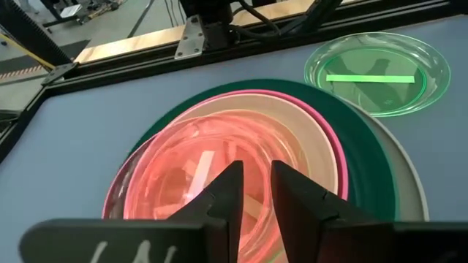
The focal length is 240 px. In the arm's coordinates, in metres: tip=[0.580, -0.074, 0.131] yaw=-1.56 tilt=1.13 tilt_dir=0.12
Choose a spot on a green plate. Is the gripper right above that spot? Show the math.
Green plate: pixel (373, 187)
Going straight down, the gripper lands at: (277, 239)
Offset right in the image ≈ 0.076 m
Offset up in the image ≈ 0.032 m
Image right, in the arm's axes = (cos(yaw), sin(yaw)) = (cos(-1.56), sin(-1.56)) = (0.011, -1.000)
Image up, in the arm's axes = (-sin(yaw), cos(yaw)) = (1.000, 0.011)
Move = offset right * image right + offset up * image up = 0.076 * (0.011, -1.000) + 0.032 * (1.000, 0.011) = (0.033, -0.076) m
Target = tip + move = (0.580, -0.074) + (0.033, -0.076) = (0.613, -0.150) m
Distance to move = sqrt(0.033^2 + (-0.076)^2) = 0.083 m
Lined up (within 0.02 m)? 0.083 >= 0.02, so no
